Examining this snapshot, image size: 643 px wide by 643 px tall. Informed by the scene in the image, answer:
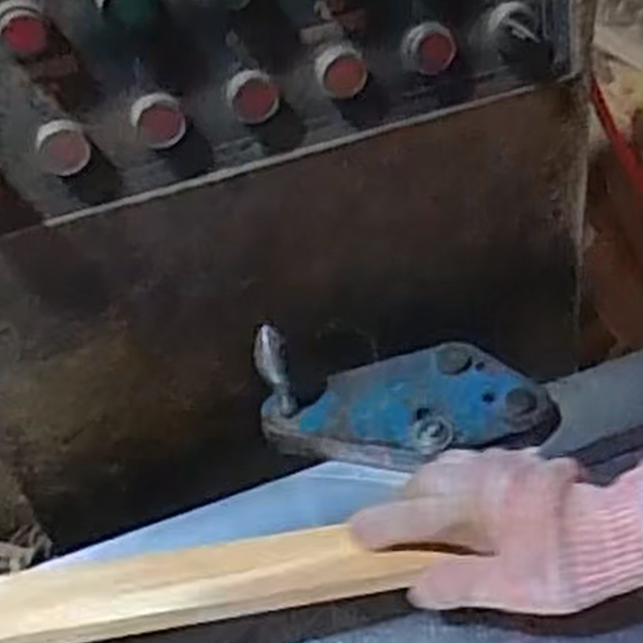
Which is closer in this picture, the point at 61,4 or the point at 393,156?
the point at 61,4

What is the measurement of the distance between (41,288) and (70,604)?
7.34 inches

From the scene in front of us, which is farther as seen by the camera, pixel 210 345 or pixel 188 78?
pixel 210 345

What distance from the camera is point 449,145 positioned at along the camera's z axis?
2.092 ft

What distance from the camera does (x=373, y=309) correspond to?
2.390ft

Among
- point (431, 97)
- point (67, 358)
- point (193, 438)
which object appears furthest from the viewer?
point (193, 438)

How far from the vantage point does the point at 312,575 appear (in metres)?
0.59

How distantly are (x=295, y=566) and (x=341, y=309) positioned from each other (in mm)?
198

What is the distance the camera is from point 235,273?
2.197 feet

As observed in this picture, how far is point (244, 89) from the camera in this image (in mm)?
579

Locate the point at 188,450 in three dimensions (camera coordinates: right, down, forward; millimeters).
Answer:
(-98, 94, 769)

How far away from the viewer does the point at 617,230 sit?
1156mm

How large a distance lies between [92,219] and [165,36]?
12.3 centimetres

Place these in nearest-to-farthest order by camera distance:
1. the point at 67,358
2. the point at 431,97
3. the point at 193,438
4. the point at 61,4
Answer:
1. the point at 61,4
2. the point at 431,97
3. the point at 67,358
4. the point at 193,438

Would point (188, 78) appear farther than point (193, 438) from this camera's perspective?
No

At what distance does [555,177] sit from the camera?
0.69 metres

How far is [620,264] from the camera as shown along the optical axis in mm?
1138

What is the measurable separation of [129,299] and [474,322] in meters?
0.26

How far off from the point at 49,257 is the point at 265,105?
16.0cm

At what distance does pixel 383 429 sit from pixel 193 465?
6.87 inches

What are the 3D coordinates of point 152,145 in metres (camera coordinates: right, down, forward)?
(-0.098, -0.103, 0.585)

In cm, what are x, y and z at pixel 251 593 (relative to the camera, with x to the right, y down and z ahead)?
(-3.8, 14.9, 58.1)

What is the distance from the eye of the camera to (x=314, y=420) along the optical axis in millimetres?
696
